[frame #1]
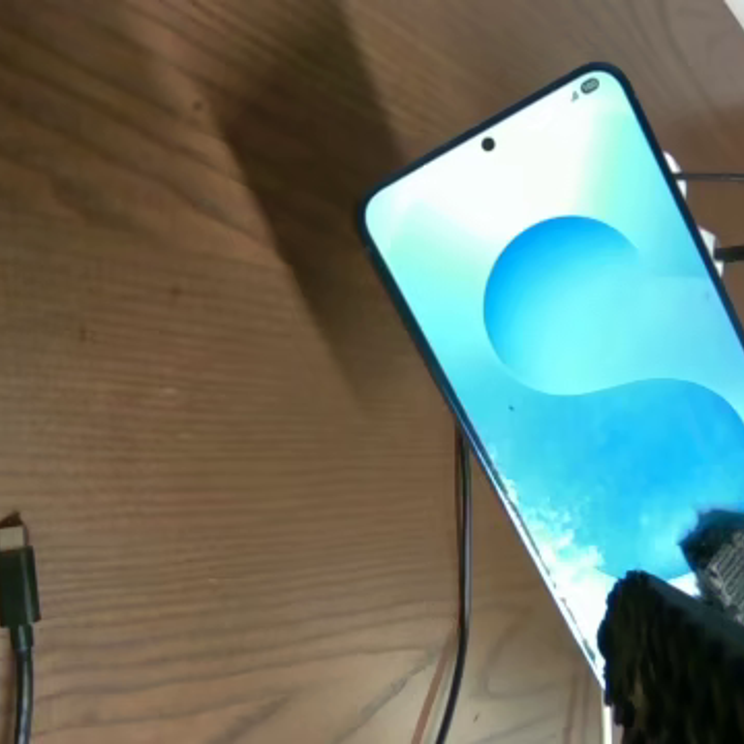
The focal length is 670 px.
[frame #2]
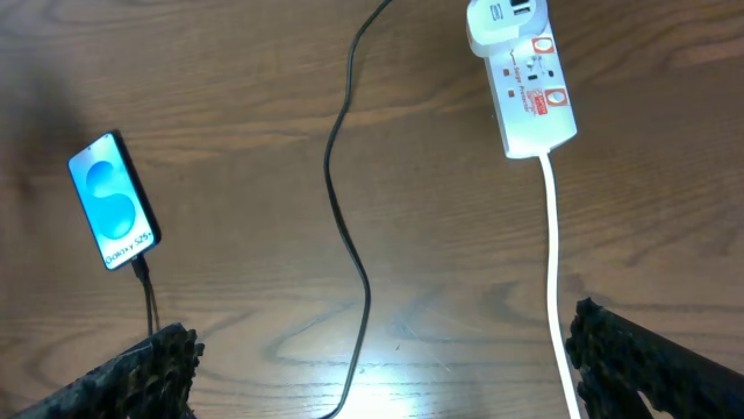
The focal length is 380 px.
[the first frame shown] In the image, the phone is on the right.
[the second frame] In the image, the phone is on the left.
